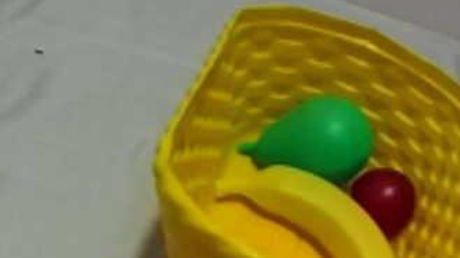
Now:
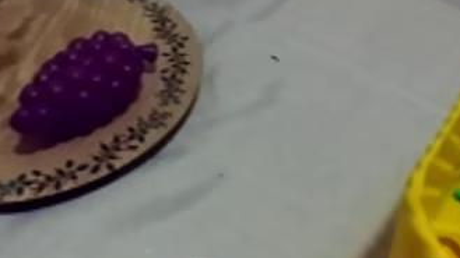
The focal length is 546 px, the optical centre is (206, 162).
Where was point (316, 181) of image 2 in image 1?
[93, 166]
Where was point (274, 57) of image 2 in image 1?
[39, 51]
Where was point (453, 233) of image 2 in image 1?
[241, 188]
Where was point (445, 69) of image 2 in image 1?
[217, 27]
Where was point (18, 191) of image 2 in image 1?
out of view
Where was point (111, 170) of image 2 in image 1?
out of view
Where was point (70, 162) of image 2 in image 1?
out of view
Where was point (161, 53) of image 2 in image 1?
out of view
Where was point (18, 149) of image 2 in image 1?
out of view
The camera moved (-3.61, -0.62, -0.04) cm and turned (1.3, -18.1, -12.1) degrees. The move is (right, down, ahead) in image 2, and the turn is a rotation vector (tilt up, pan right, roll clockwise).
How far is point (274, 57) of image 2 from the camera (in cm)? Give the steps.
Match in image 1: (39, 51)
Lens distortion: too large to triangulate
Estimated depth ≈ 46.5 cm
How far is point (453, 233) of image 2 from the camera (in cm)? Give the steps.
Match in image 1: (241, 188)
Lens distortion: too large to triangulate
Estimated depth ≈ 32.9 cm
